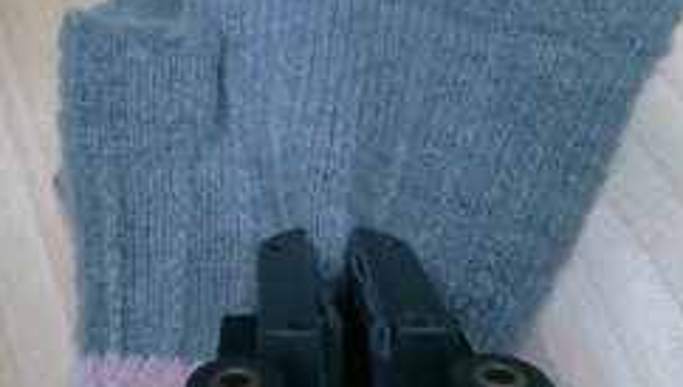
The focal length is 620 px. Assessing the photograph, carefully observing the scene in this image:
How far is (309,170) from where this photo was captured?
102 mm

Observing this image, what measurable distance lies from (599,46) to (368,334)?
0.186 ft

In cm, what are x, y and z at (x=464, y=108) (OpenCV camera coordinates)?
(2.0, -1.4, 10.3)

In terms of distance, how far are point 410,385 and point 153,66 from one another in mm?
61

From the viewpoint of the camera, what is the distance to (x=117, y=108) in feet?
0.316

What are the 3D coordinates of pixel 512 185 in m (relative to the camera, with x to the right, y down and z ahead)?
(0.027, -0.001, 0.102)

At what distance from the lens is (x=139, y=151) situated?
9.8 centimetres

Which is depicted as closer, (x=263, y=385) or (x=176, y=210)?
(x=263, y=385)

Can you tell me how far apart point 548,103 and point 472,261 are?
0.090ft

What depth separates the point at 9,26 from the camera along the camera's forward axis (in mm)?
172

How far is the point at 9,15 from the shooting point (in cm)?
17.2

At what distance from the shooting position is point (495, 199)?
10.3cm

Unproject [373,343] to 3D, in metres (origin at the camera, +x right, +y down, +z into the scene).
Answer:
(0.004, 0.020, 0.080)

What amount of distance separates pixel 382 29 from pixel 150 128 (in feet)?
0.133

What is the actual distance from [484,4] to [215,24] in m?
0.043

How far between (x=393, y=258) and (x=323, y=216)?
1.6cm

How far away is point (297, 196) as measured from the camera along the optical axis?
10.3 cm

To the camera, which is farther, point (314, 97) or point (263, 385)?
point (314, 97)

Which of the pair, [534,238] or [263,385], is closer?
[263,385]

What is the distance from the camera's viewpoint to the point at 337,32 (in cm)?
10.2

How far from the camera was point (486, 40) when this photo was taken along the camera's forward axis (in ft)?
0.334
